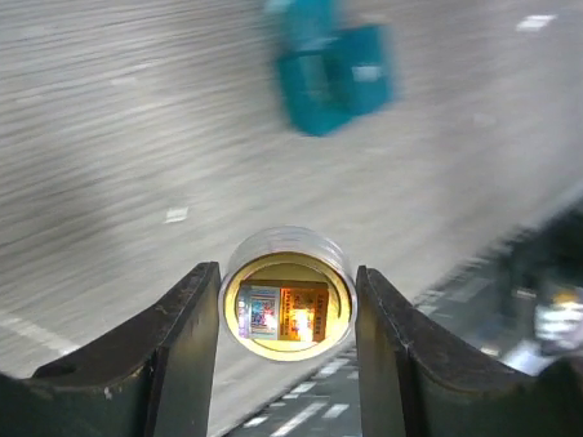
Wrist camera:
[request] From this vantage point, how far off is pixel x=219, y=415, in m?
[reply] 0.068 metres
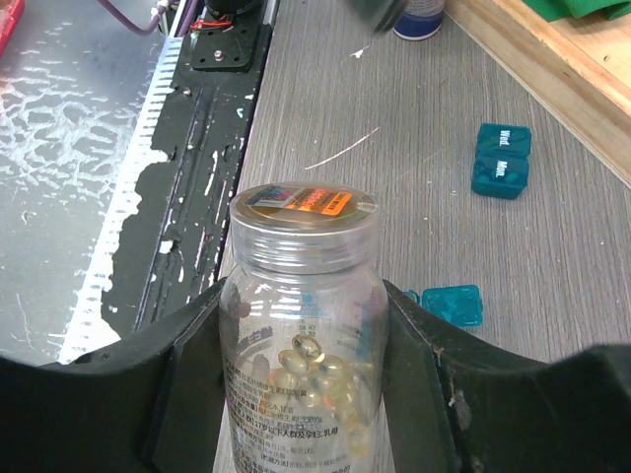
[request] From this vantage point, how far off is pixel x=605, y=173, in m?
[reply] 0.309 metres
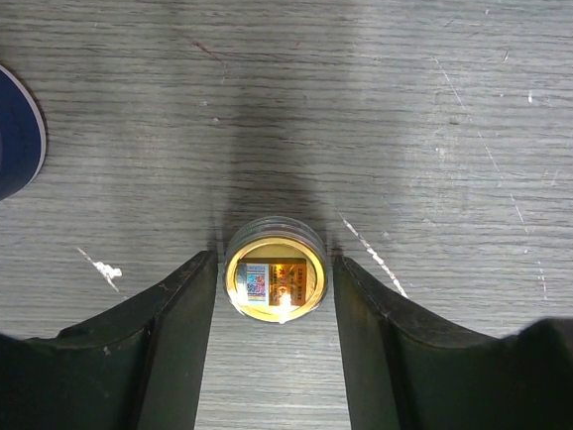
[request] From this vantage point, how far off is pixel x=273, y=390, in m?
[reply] 0.180 metres
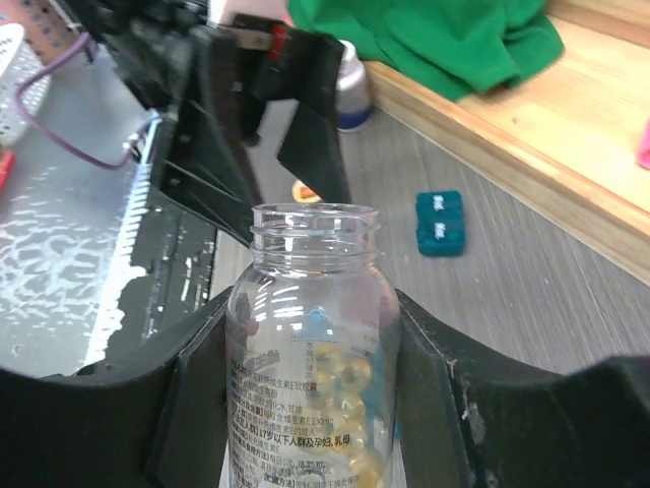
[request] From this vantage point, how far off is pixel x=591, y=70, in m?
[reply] 0.406 metres
